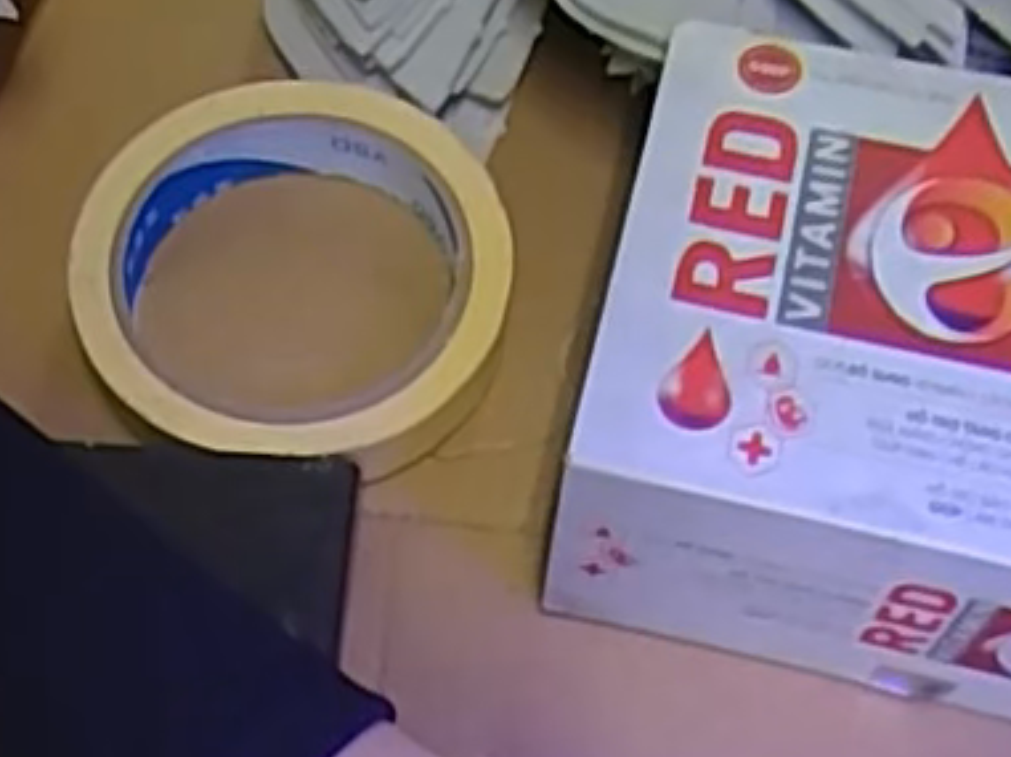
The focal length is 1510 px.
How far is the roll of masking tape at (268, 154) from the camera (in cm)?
34.7
